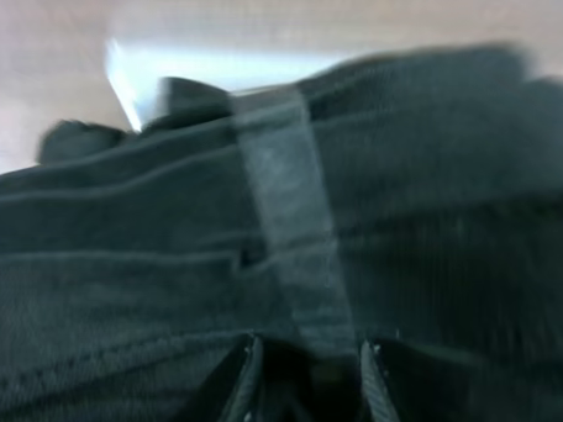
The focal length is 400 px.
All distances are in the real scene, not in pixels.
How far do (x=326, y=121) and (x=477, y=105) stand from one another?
0.088 m

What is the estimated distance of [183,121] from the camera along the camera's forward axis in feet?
0.644

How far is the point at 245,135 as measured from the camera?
19.4 centimetres

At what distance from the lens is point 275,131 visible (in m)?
0.196

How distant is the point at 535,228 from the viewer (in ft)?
0.652

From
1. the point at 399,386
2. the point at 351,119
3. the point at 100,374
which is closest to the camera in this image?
the point at 399,386

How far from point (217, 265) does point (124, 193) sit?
5.3 centimetres

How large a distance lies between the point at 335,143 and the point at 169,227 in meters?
0.087

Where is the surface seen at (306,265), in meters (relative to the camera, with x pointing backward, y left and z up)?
(-0.180, -0.012, -0.025)

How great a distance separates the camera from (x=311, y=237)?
18.5 centimetres

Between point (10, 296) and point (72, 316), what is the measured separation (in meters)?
0.026

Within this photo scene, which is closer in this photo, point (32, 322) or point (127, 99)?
point (32, 322)

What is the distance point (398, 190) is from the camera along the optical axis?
19.5 centimetres

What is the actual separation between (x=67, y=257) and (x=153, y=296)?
0.134 ft

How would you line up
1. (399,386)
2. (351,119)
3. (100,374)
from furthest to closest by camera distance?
(351,119) → (100,374) → (399,386)

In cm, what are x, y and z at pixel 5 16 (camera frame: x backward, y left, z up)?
(-21.2, 13.7, 9.7)

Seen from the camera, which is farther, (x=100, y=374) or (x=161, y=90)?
(x=161, y=90)

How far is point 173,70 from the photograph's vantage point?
21.0 centimetres

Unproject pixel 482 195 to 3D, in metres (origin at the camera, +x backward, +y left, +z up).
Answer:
(-0.201, -0.105, 0.008)

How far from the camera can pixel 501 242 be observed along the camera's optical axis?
0.195 meters

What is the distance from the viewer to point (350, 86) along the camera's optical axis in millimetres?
204

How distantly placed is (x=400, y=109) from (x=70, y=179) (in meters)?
0.161

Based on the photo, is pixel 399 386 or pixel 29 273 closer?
pixel 399 386
